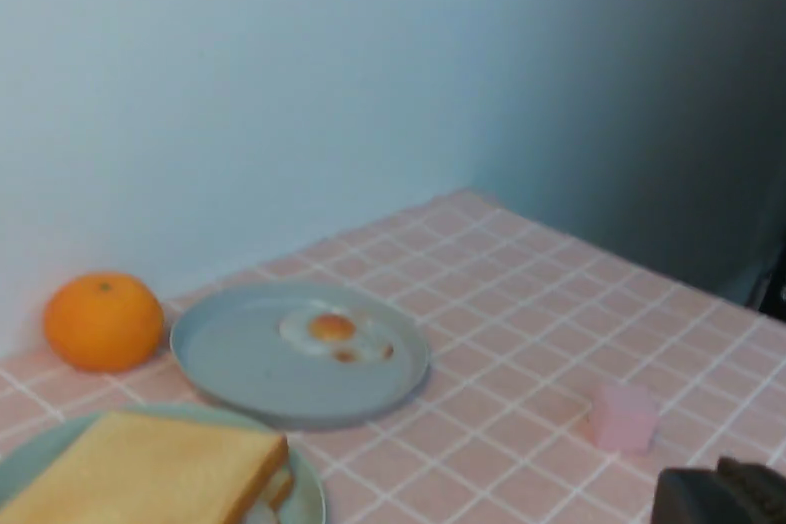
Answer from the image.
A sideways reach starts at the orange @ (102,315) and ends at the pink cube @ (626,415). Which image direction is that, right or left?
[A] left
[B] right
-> B
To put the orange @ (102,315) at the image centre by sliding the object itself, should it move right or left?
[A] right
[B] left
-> A
